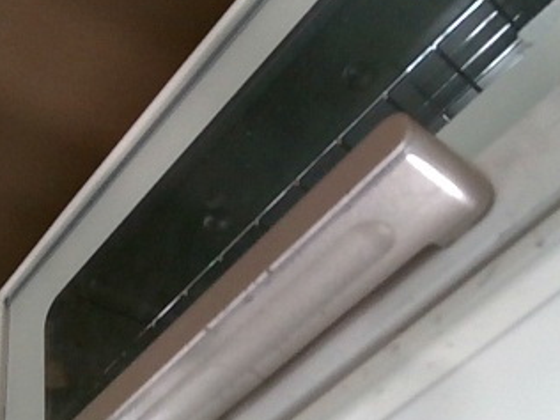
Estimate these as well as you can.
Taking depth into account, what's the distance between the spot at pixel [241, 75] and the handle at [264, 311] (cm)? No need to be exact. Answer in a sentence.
The distance from the spot at pixel [241, 75] to the handle at [264, 311] is 13 cm.
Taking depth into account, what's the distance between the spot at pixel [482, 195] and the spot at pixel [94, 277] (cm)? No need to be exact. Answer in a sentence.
The distance from the spot at pixel [482, 195] to the spot at pixel [94, 277] is 21 cm.
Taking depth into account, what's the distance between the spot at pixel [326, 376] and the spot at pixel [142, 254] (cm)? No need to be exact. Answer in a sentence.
The distance from the spot at pixel [326, 376] to the spot at pixel [142, 254] is 19 cm.
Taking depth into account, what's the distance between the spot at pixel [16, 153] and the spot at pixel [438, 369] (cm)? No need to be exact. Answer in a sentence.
The distance from the spot at pixel [16, 153] to the spot at pixel [438, 369] is 24 cm.
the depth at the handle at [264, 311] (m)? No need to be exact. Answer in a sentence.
Seen from the camera, the handle at [264, 311] lies at a depth of 0.15 m.
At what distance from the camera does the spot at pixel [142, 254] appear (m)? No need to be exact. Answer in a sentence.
From the lens, the spot at pixel [142, 254] is about 0.33 m away.
